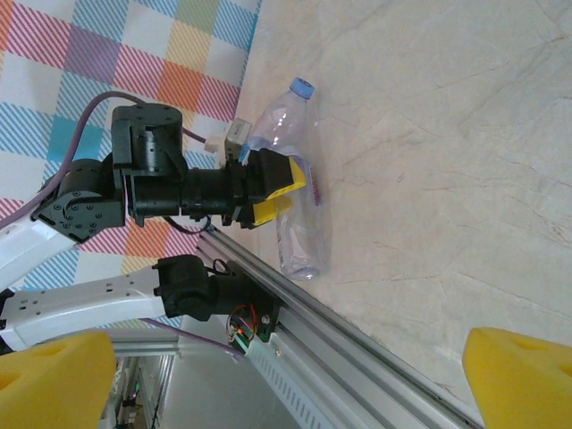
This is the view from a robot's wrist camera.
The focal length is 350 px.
Query: 0.2 meters — is the surface at 217,172 closer than that to the camera?
1. Yes
2. No
Result: 2
Query: Now determine: the surface at 121,405 or the surface at 411,371, which is farther from the camera?
1. the surface at 411,371
2. the surface at 121,405
Result: 2
Query: Please tell me the depth of the surface at 106,164 as seen from the camera.
1. 0.175 meters
2. 0.379 meters
3. 1.764 meters
4. 0.817 meters
Result: 2
Query: The surface at 427,189 closer than 0.5 meters to the lens?
1. Yes
2. No
Result: 1
Query: whats closer to the camera the surface at 147,21 or the surface at 433,382
1. the surface at 147,21
2. the surface at 433,382
Result: 2
Query: What distance is there between the surface at 121,405 and the surface at 147,21?
1. 1.213 meters
2. 0.618 meters
Result: 1
